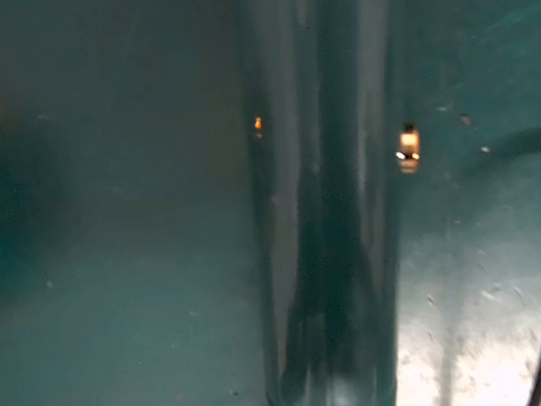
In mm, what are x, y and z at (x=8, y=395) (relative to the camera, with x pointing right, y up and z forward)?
(-76, -54, 158)

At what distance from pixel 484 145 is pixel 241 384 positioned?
9.9 centimetres

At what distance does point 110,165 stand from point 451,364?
11.3 centimetres

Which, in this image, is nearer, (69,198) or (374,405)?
(374,405)

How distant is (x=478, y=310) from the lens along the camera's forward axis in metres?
0.13

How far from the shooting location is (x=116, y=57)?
0.419 ft

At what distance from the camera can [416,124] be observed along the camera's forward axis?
118 mm

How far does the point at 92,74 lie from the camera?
0.426 ft

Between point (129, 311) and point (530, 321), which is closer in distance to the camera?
point (530, 321)

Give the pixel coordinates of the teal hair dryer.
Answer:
(322, 163)

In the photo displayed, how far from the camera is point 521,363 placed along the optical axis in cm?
12.8

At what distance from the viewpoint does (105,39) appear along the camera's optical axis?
127 millimetres

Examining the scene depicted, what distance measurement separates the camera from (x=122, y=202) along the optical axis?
5.40 inches

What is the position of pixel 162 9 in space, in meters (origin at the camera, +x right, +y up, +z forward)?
(-0.025, 0.046, 0.123)

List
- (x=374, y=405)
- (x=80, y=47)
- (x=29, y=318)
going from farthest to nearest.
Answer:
(x=29, y=318), (x=80, y=47), (x=374, y=405)

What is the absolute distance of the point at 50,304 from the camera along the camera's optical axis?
5.84 inches

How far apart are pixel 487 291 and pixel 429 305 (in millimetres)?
18

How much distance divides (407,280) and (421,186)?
2.6 cm
